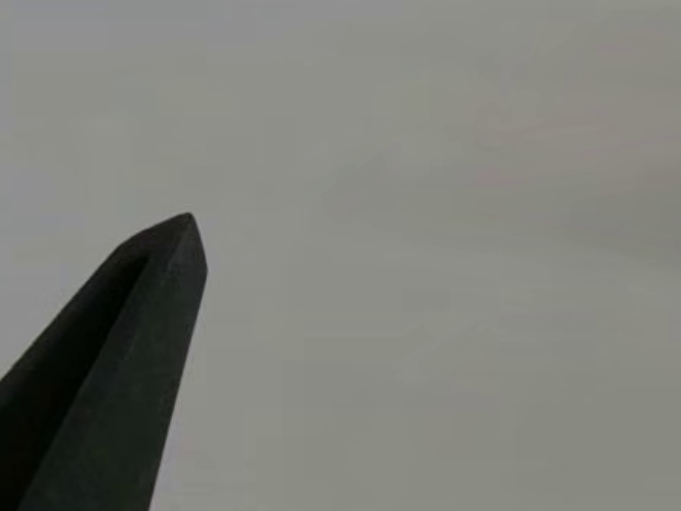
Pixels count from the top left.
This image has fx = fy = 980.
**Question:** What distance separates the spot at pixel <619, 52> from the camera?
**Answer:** The camera is 0.404m from the spot at pixel <619, 52>.

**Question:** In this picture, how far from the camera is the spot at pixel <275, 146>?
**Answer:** The camera is 0.338m from the spot at pixel <275, 146>.

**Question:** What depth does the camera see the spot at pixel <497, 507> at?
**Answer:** The camera is 0.223m from the spot at pixel <497, 507>.

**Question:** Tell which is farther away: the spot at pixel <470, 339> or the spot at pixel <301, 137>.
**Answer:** It's the spot at pixel <301, 137>.

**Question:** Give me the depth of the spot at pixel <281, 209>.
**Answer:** 0.312m from the camera.

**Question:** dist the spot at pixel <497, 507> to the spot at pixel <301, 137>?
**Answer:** Around 0.163m, point to point.

